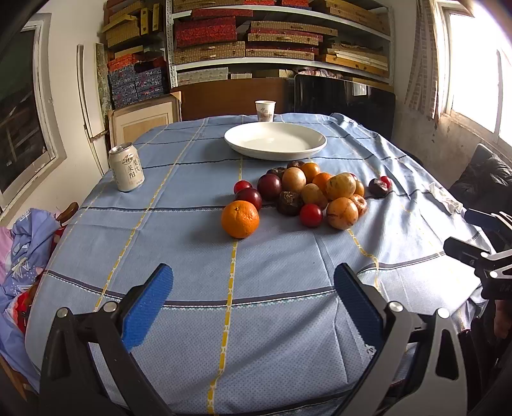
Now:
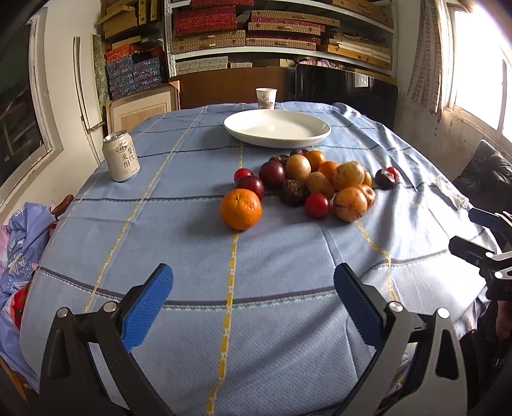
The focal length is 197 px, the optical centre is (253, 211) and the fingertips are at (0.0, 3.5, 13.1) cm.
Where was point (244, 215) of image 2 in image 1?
[243, 225]
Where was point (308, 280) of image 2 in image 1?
[300, 283]
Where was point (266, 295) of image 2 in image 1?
[262, 296]
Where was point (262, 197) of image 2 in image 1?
[260, 208]
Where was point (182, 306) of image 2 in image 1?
[187, 306]
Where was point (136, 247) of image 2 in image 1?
[143, 254]
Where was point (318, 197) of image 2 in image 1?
[311, 208]
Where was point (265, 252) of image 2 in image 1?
[261, 259]
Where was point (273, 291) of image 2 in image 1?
[269, 293]
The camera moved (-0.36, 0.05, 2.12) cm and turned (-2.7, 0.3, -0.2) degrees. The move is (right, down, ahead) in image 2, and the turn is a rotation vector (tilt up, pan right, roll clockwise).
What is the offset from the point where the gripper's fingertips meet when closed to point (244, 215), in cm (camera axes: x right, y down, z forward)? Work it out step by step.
Match in image 1: (243, 225)
Lens distortion: small
Without the rotation = (243, 225) rotated by (2.7, -0.3, 0.2) degrees = (242, 216)
Disparity in x = 242 - 244 = -2 px, too small to triangulate
Depth by eye ≈ 21.0 cm
Right of the camera = (x - centre x) · depth / focal length = (244 - 253) · 21.0 / 197 = -1.0 cm
Down from the camera = (y - centre y) · depth / focal length = (215 - 211) · 21.0 / 197 = 0.4 cm
From the fingertips = (right, down, depth) - fingertips = (-1.0, 0.4, 21.0) - (0.0, 3.5, 13.1) = (-1.0, -3.1, 7.9) cm
If I closed now, would that point be between the fingertips? no
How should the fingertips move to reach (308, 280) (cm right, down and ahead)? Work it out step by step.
Match in image 1: (300, 283)
Lens distortion: small
Without the rotation = (300, 283) rotated by (2.7, -0.3, 0.2) degrees = (298, 273)
Disparity in x = 298 - 308 = -10 px
Pixels from centre = 298 - 253 = 45 px
Depth = (focal length · move right - pixels from centre · move ahead) / disparity = (197 · (-0.36) - 45 · 2.12) / (-10) = (-70.92 - 95.4) / (-10) = -166.32 / (-10) = 16.6 cm
Right of the camera ≈ 5.0 cm
Down from the camera ≈ 6.3 cm
From the fingertips = (right, down, depth) - fingertips = (5.0, 6.3, 16.6) - (0.0, 3.5, 13.1) = (5.0, 2.8, 3.5) cm
If I closed now, would that point be between the fingertips? no
